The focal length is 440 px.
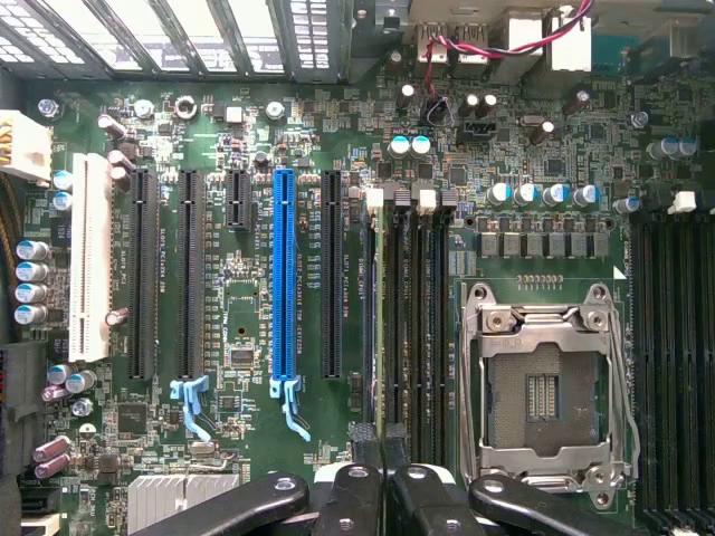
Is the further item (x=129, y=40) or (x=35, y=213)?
(x=35, y=213)

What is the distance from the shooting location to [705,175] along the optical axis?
20.8cm

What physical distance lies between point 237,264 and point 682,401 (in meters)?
0.214

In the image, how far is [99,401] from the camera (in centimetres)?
19.1

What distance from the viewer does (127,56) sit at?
0.180 m

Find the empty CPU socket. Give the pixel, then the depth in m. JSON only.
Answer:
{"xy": [543, 391], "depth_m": 0.198}

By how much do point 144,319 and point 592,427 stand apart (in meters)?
0.204

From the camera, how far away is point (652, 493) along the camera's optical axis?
19.8 centimetres

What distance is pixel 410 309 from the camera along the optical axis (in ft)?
0.647

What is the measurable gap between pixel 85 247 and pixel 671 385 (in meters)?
0.268

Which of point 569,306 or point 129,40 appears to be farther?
point 569,306

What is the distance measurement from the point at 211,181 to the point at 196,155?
1.4cm

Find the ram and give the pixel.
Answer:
[380, 314]

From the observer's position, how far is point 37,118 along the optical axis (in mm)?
194

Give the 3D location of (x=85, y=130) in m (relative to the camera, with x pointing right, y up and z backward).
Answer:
(-0.122, 0.064, -0.195)

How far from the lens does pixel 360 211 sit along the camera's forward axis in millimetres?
200

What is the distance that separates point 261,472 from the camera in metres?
0.194

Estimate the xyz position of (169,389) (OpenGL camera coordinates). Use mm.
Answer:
(-83, -51, -193)
